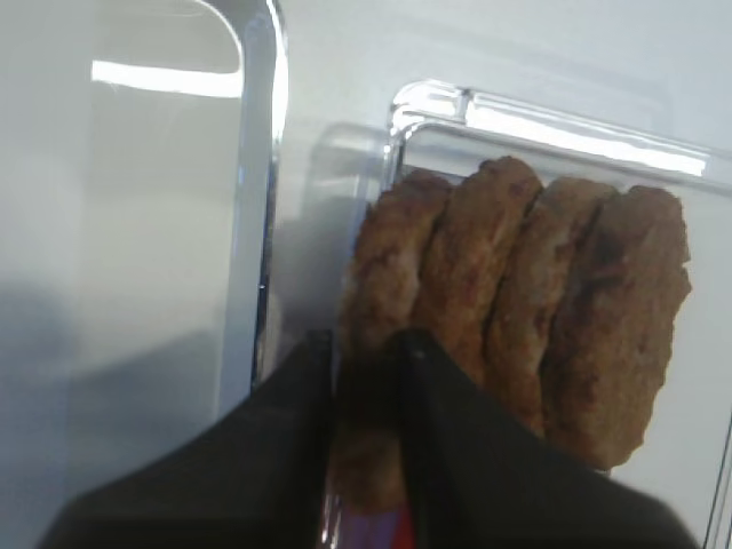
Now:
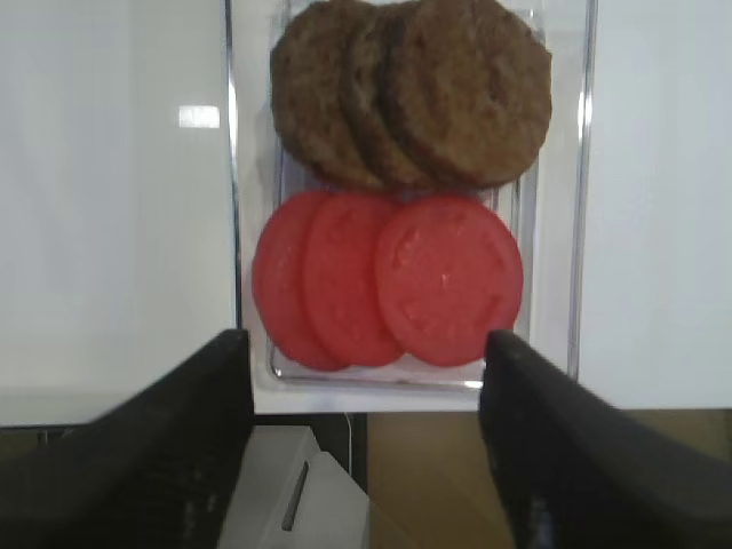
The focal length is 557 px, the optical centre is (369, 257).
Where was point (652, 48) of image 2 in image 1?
out of view
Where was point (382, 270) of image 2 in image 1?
out of view
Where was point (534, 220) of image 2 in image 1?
hidden
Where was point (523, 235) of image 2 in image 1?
hidden
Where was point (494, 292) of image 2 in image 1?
out of view
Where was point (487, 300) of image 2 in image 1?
out of view
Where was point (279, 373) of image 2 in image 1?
out of view
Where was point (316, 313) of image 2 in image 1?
out of view
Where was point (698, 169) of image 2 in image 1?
out of view
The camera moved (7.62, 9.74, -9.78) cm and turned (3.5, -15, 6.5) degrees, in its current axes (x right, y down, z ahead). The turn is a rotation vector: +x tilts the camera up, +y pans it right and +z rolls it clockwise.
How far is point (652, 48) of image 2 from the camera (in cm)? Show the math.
In image 1: out of view, so can't triangulate
Depth by eye: about 28.6 cm
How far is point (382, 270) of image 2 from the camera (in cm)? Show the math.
In image 1: out of view, so can't triangulate
Depth by eye: about 24.7 cm
